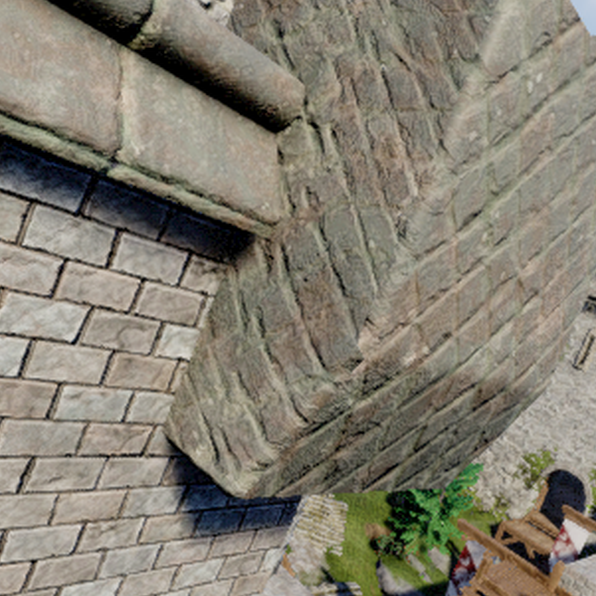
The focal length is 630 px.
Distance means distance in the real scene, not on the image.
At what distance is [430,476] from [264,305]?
3.98ft

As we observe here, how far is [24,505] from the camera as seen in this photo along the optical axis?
77.2 inches

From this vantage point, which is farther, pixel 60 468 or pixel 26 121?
pixel 60 468

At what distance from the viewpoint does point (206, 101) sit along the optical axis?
6.33 feet

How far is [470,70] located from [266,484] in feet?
4.43

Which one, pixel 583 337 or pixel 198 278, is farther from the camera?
pixel 583 337

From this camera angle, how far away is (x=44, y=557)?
2.07 metres

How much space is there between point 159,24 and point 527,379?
1.85 metres

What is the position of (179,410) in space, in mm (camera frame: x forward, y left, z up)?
(2193, 400, -388)

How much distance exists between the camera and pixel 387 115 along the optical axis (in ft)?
6.06

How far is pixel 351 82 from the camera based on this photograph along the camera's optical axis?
197 cm

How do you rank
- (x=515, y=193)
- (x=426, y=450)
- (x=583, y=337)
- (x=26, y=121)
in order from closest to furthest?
(x=26, y=121)
(x=515, y=193)
(x=426, y=450)
(x=583, y=337)

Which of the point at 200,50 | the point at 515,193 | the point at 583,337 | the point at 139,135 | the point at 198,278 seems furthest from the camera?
the point at 583,337

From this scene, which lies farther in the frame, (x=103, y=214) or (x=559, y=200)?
(x=559, y=200)

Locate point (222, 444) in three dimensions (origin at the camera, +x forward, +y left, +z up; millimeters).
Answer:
(2015, 232, -465)

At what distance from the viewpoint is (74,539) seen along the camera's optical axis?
7.00 feet

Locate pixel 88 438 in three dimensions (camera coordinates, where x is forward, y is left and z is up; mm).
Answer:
(2035, 654, -445)

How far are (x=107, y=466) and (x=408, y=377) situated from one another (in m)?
1.03

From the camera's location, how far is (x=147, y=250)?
1951 millimetres

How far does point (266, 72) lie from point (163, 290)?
747mm

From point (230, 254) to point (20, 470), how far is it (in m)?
0.92

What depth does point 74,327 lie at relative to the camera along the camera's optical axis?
6.14 feet

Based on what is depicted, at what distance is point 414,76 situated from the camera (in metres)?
1.81
